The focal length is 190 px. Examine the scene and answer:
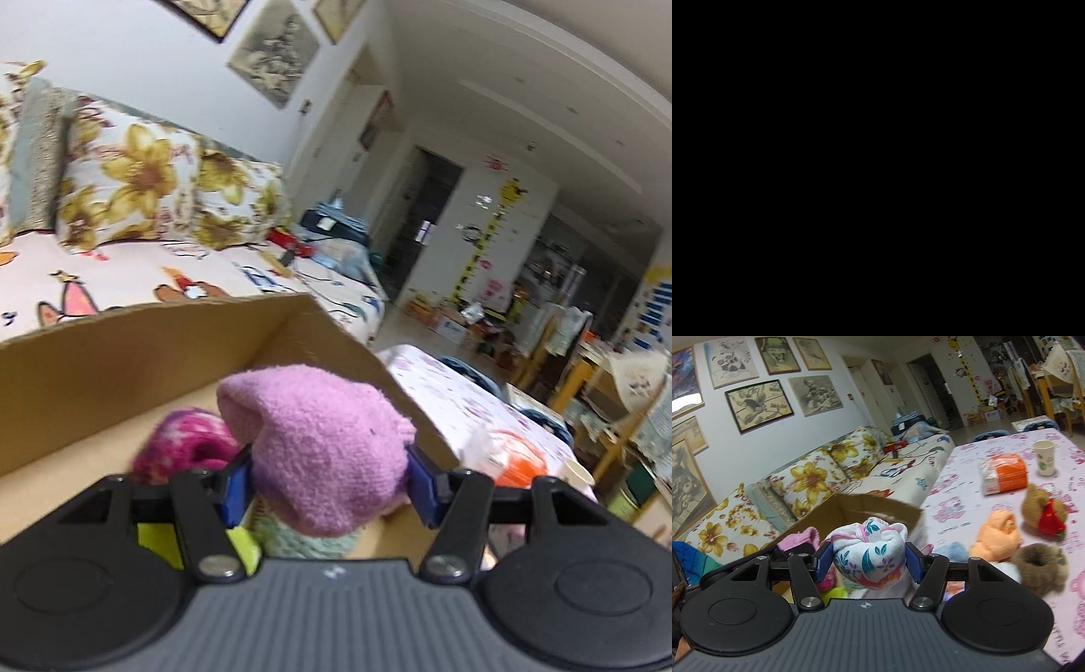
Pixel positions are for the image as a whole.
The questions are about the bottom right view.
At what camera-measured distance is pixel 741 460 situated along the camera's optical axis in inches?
42.88

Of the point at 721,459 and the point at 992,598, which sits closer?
the point at 992,598

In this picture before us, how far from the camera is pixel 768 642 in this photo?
0.040 meters

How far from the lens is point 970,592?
6.0cm

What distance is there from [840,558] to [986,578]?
0.091 meters

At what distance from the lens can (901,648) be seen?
0.040m

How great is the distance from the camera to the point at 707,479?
2.907 ft

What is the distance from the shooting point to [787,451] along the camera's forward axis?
1.389 meters

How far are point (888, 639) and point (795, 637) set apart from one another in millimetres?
26

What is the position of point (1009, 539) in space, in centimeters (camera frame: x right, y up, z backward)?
(18.3, -3.7, -19.9)

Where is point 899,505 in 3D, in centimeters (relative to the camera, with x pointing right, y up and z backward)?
(4.7, 0.6, -27.7)

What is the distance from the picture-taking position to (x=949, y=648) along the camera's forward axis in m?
0.039

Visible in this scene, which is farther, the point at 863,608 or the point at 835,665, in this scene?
the point at 863,608

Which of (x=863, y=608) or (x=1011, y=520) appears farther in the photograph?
(x=1011, y=520)

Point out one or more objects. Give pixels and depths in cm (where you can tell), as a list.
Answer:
- orange-white packet (1004, 477): 32.9 cm
- paper cup (1043, 461)
- white floral cloth ball (870, 553): 11.8 cm
- box (868, 509)
- pink-patterned table (969, 501)

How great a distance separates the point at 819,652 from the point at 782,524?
1065 millimetres

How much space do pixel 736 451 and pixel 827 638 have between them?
4.623ft

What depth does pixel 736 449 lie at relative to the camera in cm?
105.8
